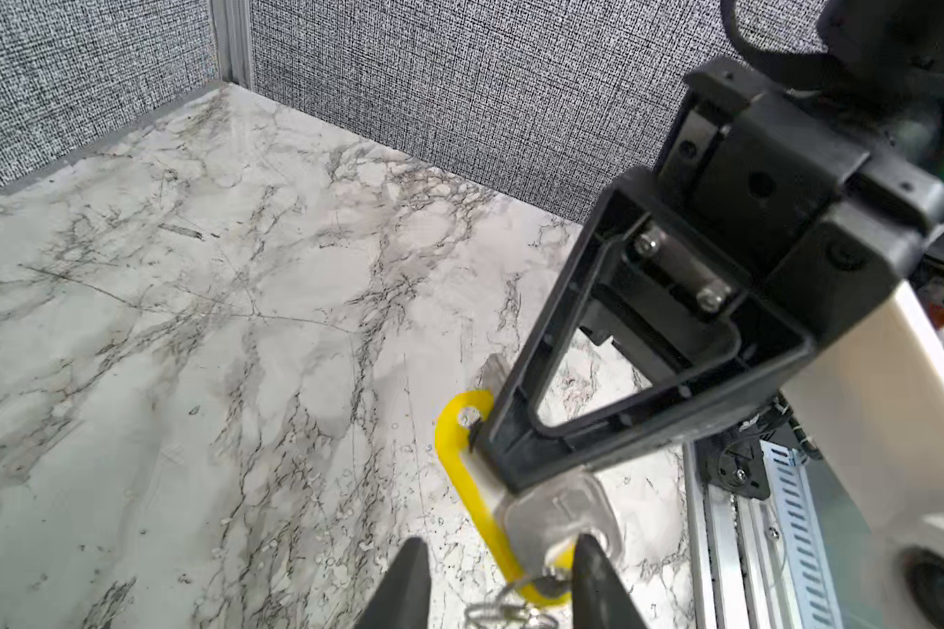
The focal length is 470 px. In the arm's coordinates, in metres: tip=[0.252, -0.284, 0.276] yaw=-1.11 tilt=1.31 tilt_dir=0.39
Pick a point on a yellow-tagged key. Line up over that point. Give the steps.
Yellow-tagged key: pixel (455, 457)
Where the gripper would land: (484, 579)
Offset right in the picture ≈ -0.009 m
Offset up in the picture ≈ 0.022 m
Picture right, in the arm's axes = (cos(yaw), sin(yaw)) = (cos(-1.11), sin(-1.11)) = (0.445, -0.896)
Picture up, in the arm's axes = (-sin(yaw), cos(yaw)) = (0.896, 0.445)
Move = offset right · picture right + offset up · picture up = -0.009 · (0.445, -0.896) + 0.022 · (0.896, 0.445) = (0.016, 0.018) m
Target = tip + move = (0.252, -0.284) + (0.016, 0.018) = (0.268, -0.266) m
Distance to move = √(0.016² + 0.018²) = 0.024 m
Lined up before the move (within 0.02 m)? 0.024 ≥ 0.02, so no
